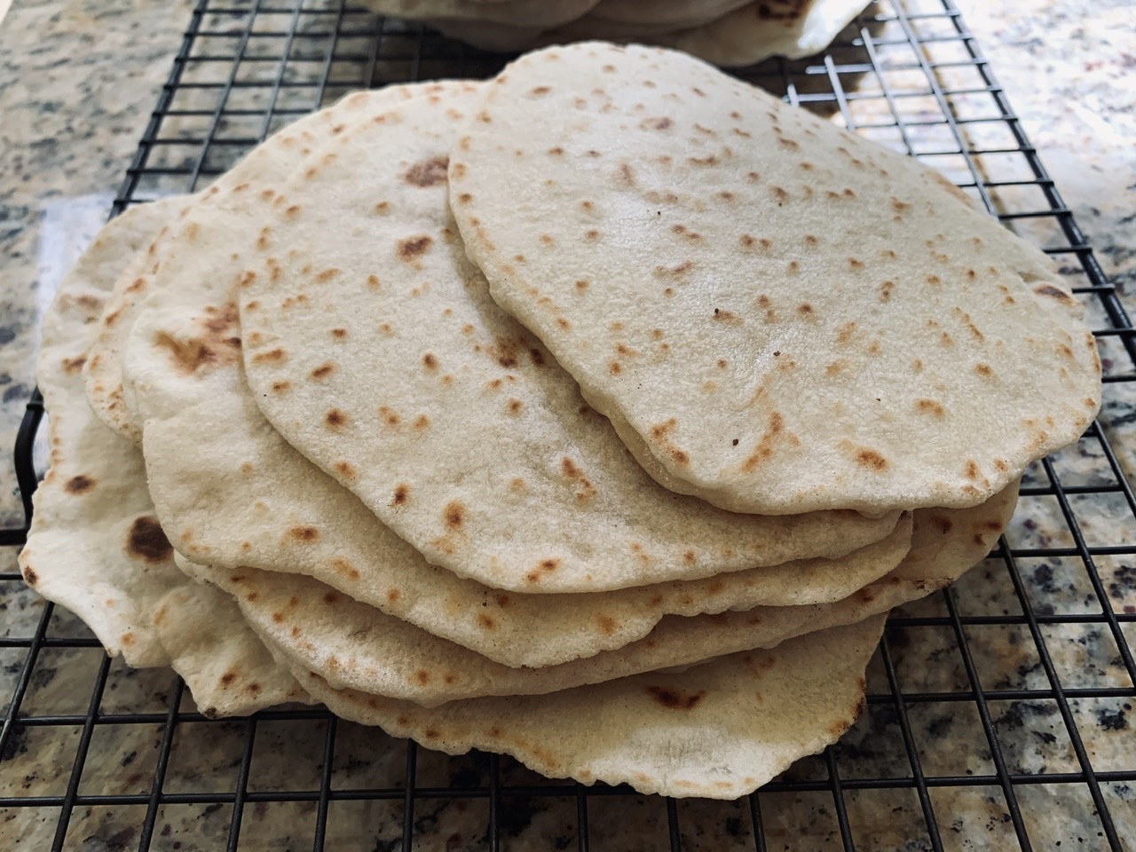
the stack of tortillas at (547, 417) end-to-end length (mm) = 255
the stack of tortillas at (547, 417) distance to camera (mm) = 322
